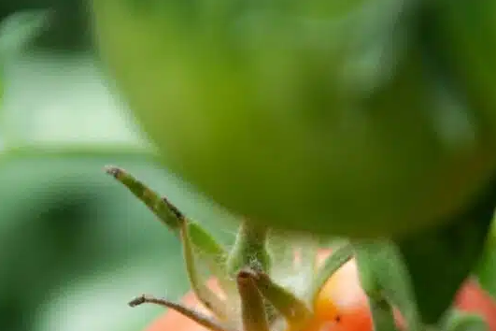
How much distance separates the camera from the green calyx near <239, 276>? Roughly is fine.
Somewhere near 16 in.

